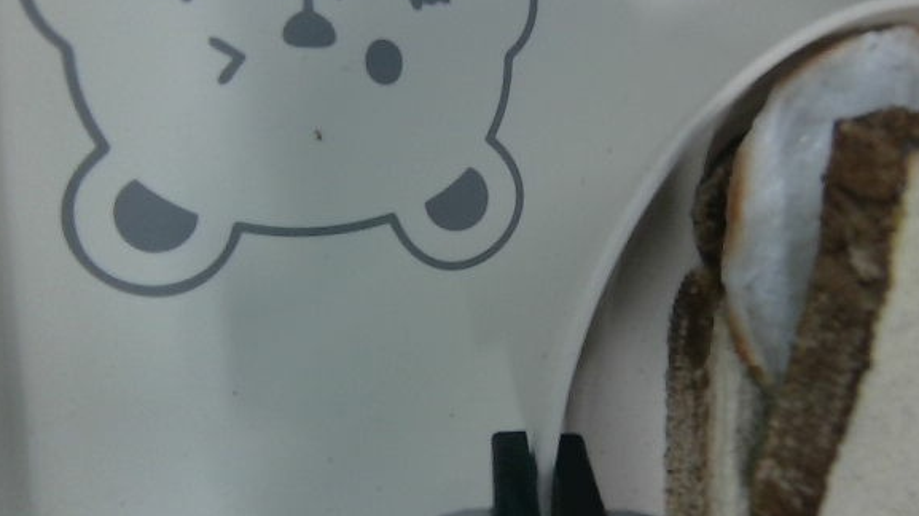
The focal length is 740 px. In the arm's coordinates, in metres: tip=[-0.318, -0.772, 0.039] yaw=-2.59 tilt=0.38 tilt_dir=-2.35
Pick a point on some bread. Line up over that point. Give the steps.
Bread: pixel (907, 359)
Spot straight below the gripper: (479, 435)
Error right in the image ≈ 0.070 m
Error up in the image ≈ 0.026 m
Image right, in the arm's axes = (cos(yaw), sin(yaw)) = (cos(-2.59), sin(-2.59)) = (-0.852, -0.524)
Image up, in the arm's axes = (-sin(yaw), cos(yaw)) = (0.524, -0.852)
Move = error right * image right + error up * image up = 0.070 * (-0.852, -0.524) + 0.026 * (0.524, -0.852) = (-0.046, -0.059) m
Goal = tip + move = (-0.318, -0.772) + (-0.046, -0.059) = (-0.364, -0.831) m
Length of the move = sqrt((-0.046)^2 + (-0.059)^2) = 0.075 m
Lined up to begin with (within 0.02 m)? 0.075 >= 0.02, so no
